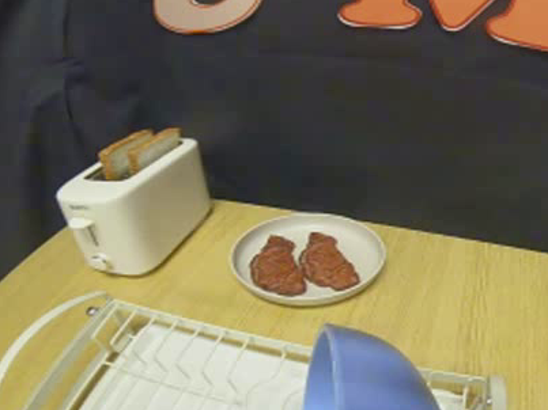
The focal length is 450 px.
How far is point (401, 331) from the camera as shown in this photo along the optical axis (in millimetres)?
452

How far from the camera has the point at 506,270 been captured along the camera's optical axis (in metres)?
0.519

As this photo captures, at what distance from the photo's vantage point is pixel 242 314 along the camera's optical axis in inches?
19.88

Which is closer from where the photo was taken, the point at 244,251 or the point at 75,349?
the point at 75,349

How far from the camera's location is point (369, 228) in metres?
0.595

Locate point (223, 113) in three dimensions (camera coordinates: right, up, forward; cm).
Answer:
(-9.2, 17.7, 74.2)

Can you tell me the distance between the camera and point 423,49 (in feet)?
1.746

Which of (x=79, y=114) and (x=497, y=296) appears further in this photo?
(x=79, y=114)

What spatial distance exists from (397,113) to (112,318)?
1.587 feet

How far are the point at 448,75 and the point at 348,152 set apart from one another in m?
0.203

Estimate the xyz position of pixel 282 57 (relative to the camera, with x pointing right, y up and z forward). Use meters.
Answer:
(-0.003, 0.252, 0.639)

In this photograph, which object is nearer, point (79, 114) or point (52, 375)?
point (52, 375)

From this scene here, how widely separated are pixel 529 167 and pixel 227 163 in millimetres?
496

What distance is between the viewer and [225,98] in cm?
72.4

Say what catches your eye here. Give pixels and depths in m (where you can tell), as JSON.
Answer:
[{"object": "white wire dish rack", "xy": [152, 407]}, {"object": "grey plate", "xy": [307, 259], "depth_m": 0.556}, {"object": "white toaster", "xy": [136, 208], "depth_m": 0.541}, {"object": "wooden table", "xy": [492, 304], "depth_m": 0.469}]

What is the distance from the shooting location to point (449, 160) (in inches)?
23.51

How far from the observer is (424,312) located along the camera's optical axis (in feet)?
1.550

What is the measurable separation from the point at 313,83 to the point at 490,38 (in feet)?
0.849
